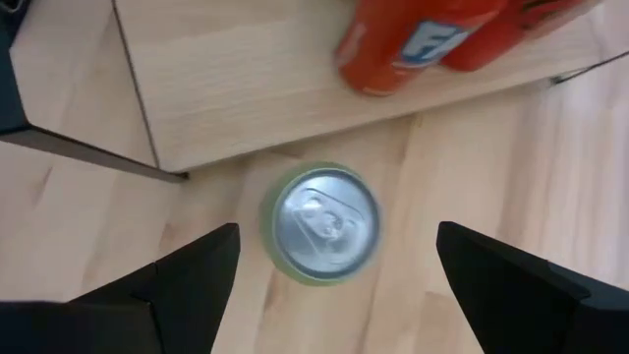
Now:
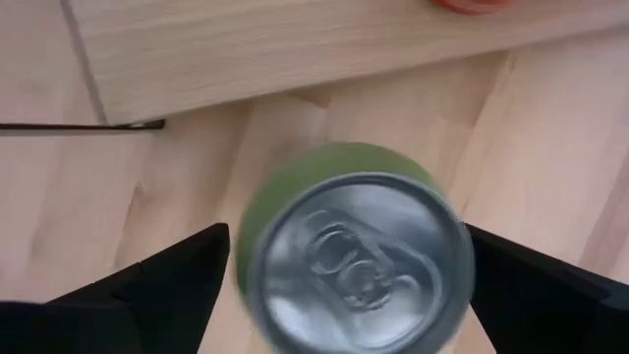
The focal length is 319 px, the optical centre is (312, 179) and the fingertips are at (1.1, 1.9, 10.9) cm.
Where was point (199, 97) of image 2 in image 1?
[221, 153]
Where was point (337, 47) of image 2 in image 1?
[305, 118]
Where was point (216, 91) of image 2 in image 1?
[232, 149]
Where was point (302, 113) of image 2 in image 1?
[285, 163]
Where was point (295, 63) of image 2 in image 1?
[281, 129]
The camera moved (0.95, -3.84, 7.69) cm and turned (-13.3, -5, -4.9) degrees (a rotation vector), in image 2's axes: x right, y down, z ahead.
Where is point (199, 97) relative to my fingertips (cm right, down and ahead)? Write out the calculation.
Same point in image 1: (221, 153)
Lens distortion: small
Corrected for the turn = (221, 153) rotated by (13.3, 5, 4.9) degrees = (253, 70)
Disparity in x = 253 - 199 = 54 px
Pixels from centre = 253 - 312 = -59 px
Depth = (focal length · move right - pixels from centre · move ahead) / disparity = (319 · 0.95 - (-59) · 7.69) / 54 = (303.05 - (-453.71)) / 54 = 756.76 / 54 = 14.0 cm
Right of the camera = (x - centre x) · depth / focal length = (199 - 312) · 14.0 / 319 = -5.0 cm
Down from the camera = (y - centre y) · depth / focal length = (97 - 179) · 14.0 / 319 = -3.6 cm
From the fingertips = (right, down, depth) - fingertips = (-5.0, -3.6, 14.0) - (1.1, 1.9, 10.9) = (-6.1, -5.5, 3.1) cm
Between the fingers? no
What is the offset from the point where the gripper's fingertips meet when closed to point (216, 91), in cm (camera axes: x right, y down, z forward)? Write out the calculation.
Same point in image 1: (232, 149)
Lens distortion: small
Corrected for the turn = (232, 149) rotated by (13.3, 5, 4.9) degrees = (264, 67)
Disparity in x = 264 - 216 = 48 px
Pixels from centre = 264 - 312 = -48 px
Depth = (focal length · move right - pixels from centre · move ahead) / disparity = (319 · 0.95 - (-48) · 7.69) / 48 = (303.05 - (-369.12)) / 48 = 672.17 / 48 = 14.0 cm
Right of the camera = (x - centre x) · depth / focal length = (216 - 312) · 14.0 / 319 = -4.2 cm
Down from the camera = (y - centre y) · depth / focal length = (91 - 179) · 14.0 / 319 = -3.9 cm
From the fingertips = (right, down, depth) - fingertips = (-4.2, -3.9, 14.0) - (1.1, 1.9, 10.9) = (-5.3, -5.8, 3.1) cm
Between the fingers? no
